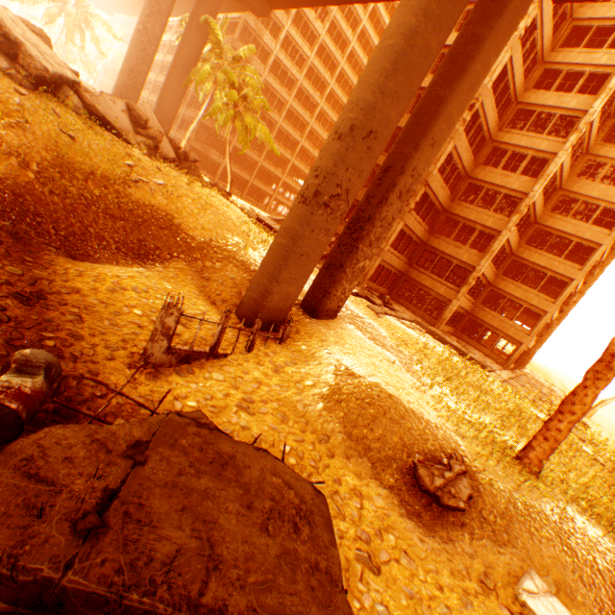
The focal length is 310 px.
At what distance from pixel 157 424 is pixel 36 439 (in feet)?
4.24

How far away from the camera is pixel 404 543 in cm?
518

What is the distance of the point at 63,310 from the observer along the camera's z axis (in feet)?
20.5

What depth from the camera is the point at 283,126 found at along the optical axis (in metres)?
44.8

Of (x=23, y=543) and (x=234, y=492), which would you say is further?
(x=234, y=492)

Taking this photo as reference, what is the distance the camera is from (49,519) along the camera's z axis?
2271mm

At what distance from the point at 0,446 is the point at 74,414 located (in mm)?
929

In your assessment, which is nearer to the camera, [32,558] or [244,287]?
[32,558]

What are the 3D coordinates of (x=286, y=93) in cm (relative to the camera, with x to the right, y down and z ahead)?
(-287, -2966, 4266)

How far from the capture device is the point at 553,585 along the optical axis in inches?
222

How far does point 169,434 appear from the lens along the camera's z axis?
3877 mm

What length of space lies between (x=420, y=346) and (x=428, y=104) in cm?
1019

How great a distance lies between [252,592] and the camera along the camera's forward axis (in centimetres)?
254

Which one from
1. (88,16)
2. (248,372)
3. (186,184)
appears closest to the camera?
(248,372)

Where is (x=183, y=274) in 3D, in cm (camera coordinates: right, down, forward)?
(-449, -120, 1109)

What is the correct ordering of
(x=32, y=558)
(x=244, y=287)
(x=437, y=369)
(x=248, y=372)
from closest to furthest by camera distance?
(x=32, y=558), (x=248, y=372), (x=244, y=287), (x=437, y=369)

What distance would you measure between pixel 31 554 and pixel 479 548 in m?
6.88

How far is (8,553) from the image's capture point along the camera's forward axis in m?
2.02

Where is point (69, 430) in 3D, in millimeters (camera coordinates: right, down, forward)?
(-2391, 1232, 3092)

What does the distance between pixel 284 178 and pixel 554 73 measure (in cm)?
3464

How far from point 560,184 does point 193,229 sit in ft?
92.1

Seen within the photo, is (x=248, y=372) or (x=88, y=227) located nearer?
(x=248, y=372)

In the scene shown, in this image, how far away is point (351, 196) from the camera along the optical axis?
9688mm
